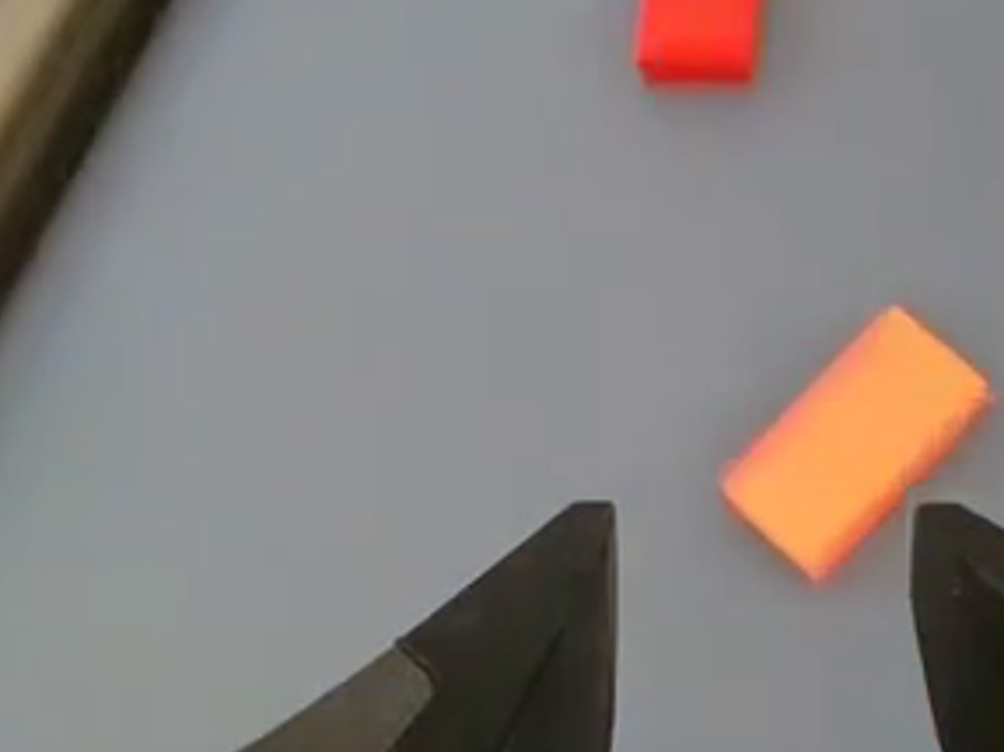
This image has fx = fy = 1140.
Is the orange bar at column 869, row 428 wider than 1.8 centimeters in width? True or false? True
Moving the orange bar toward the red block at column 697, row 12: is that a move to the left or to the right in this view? Left
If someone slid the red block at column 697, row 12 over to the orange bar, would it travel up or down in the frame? Down
